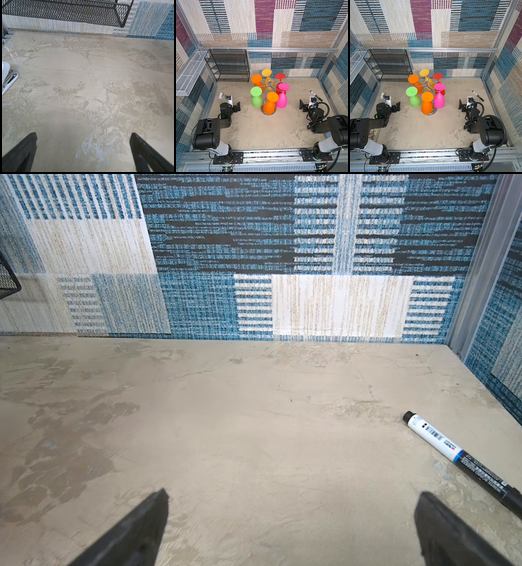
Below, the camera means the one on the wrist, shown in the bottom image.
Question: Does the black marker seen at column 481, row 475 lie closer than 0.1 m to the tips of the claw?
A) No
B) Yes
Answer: A) No

